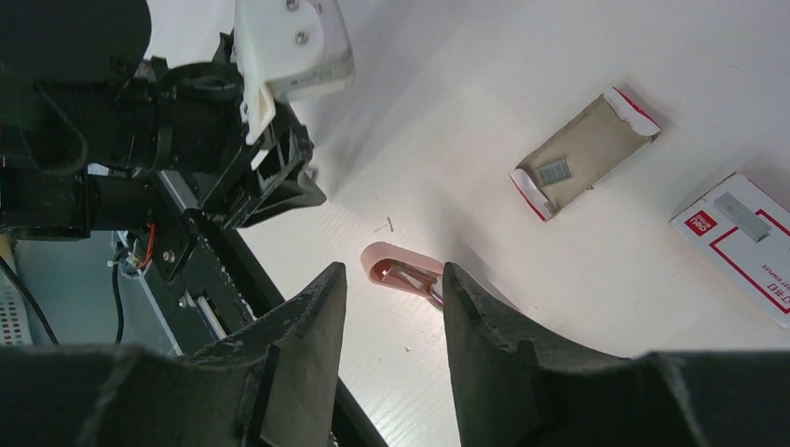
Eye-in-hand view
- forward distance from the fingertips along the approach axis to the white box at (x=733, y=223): 0.039 m
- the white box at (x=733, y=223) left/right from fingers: right: 0.164 m
